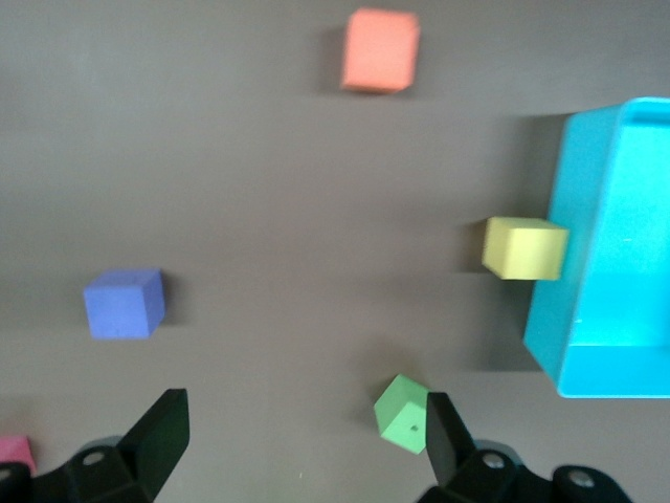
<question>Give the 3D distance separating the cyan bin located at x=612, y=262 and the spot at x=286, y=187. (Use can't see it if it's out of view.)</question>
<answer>43.1 cm</answer>
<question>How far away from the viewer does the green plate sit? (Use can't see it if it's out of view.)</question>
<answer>can't see it</answer>
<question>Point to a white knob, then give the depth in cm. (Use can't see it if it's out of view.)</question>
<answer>can't see it</answer>
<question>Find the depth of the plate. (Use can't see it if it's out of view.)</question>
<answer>can't see it</answer>
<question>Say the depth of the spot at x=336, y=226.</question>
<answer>48.8 cm</answer>
